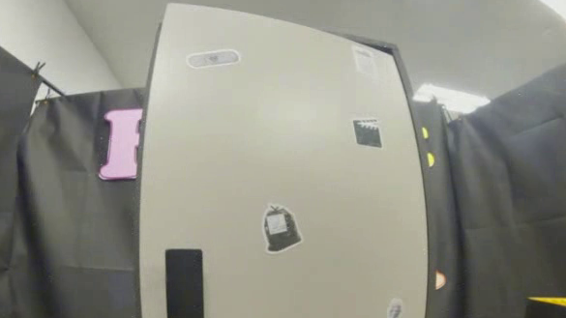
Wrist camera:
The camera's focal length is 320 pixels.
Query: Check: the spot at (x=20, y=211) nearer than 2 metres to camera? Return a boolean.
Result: true
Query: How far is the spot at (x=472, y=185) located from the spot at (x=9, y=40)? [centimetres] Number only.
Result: 237.5
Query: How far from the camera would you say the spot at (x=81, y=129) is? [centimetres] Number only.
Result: 105.3
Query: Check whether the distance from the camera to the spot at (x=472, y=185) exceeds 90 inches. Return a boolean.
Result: false
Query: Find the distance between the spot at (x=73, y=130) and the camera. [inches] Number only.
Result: 40.9
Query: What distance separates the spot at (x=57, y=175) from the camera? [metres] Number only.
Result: 0.924
